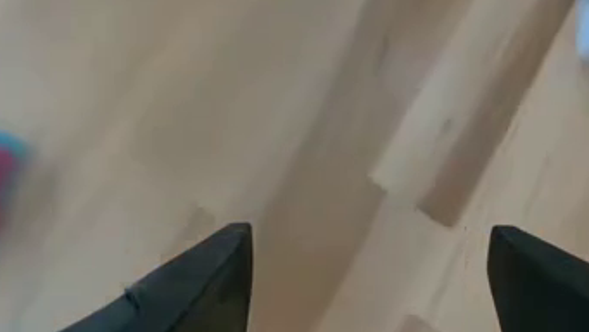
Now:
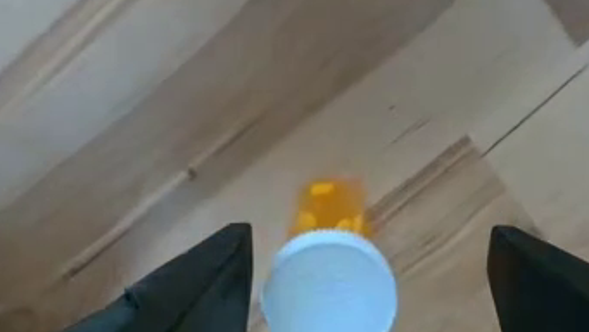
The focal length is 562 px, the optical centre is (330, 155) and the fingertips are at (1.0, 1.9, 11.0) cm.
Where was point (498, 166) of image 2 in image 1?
[438, 325]
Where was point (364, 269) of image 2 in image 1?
out of view
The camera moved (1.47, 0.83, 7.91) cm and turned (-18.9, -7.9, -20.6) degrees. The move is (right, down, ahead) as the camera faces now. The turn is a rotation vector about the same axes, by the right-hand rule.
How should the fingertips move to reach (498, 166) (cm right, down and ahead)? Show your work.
Match in image 1: (438, 325)
Lens distortion: small
Without the rotation = (438, 325) rotated by (18.9, 7.9, 20.6) degrees = (478, 180)
Shift in x = 478 - 498 = -20 px
Pixels from centre = 478 - 330 = 148 px
Depth = (focal length · move right - pixels from centre · move ahead) / shift = (562 · 1.47 - 148 · 7.91) / (-20) = (826.14 - 1170.68) / (-20) = -344.54 / (-20) = 17.2 cm
Right of the camera = (x - centre x) · depth / focal length = (498 - 330) · 17.2 / 562 = 5.1 cm
Down from the camera = (y - centre y) · depth / focal length = (166 - 155) · 17.2 / 562 = 0.3 cm
Offset = (right, down, depth) - fingertips = (5.1, 0.3, 17.2) - (1.0, 1.9, 11.0) = (4.1, -1.6, 6.2) cm
Between the fingers? no
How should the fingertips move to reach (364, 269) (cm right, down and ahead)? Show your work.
Match in image 1: out of view, so can't triangulate
Depth by eye ≈ 11.0 cm
Right of the camera = (x - centre x) · depth / focal length = (364 - 330) · 11.0 / 562 = 0.7 cm
Down from the camera = (y - centre y) · depth / focal length = (269 - 155) · 11.0 / 562 = 2.2 cm
Offset = (right, down, depth) - fingertips = (0.7, 2.2, 11.0) - (1.0, 1.9, 11.0) = (-0.3, 0.3, 0.0) cm
Between the fingers? yes
